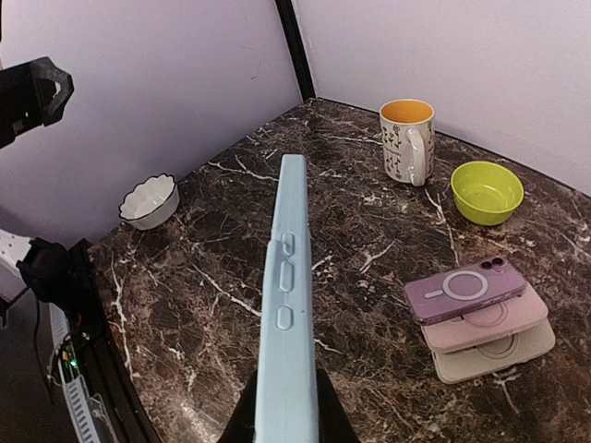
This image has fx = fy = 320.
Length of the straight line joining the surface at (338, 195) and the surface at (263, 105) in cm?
around 42.1 centimeters

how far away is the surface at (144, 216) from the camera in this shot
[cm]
around 56.4 centimeters

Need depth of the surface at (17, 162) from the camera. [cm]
around 47.8 centimeters

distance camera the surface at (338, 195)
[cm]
around 52.8 centimeters

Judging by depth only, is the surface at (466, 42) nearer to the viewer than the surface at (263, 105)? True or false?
true

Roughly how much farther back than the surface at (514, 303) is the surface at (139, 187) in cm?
around 36.3 centimeters

